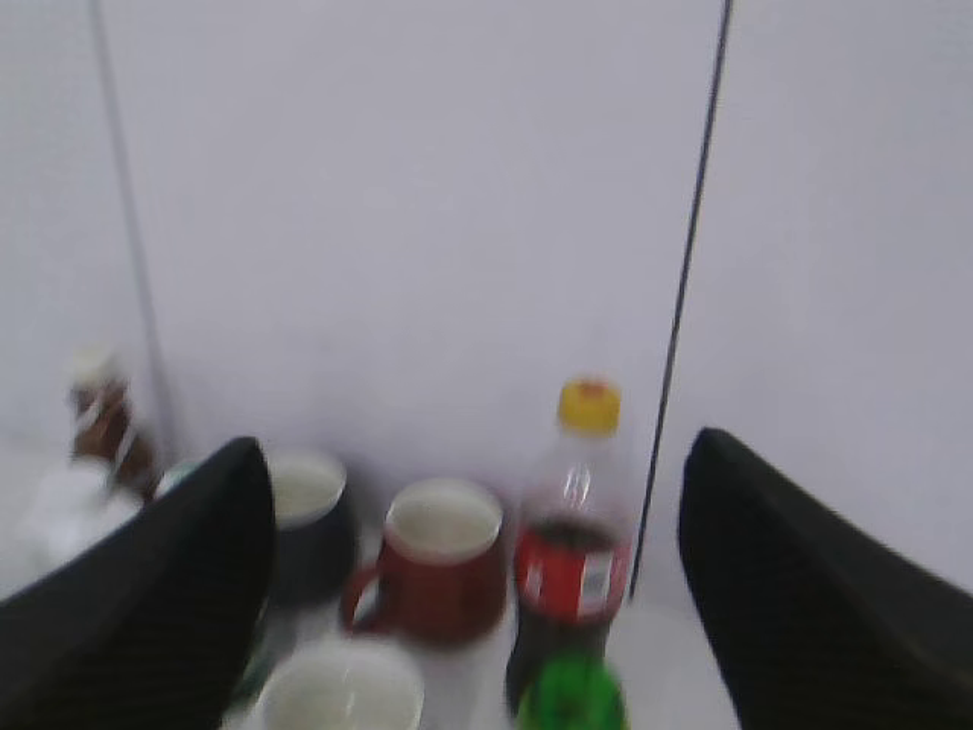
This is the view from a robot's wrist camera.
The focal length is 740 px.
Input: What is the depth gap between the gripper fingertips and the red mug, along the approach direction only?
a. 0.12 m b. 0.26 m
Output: b
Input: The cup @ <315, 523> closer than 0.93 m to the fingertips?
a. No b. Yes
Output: b
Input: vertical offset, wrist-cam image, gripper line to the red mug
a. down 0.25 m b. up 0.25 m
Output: a
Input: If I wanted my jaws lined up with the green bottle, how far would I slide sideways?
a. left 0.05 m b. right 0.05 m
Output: b
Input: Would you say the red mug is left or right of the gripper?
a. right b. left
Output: b
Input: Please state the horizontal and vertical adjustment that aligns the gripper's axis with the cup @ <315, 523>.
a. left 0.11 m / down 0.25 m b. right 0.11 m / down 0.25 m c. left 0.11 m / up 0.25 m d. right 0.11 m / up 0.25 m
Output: a
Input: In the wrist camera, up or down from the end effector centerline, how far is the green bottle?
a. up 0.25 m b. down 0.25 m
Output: b
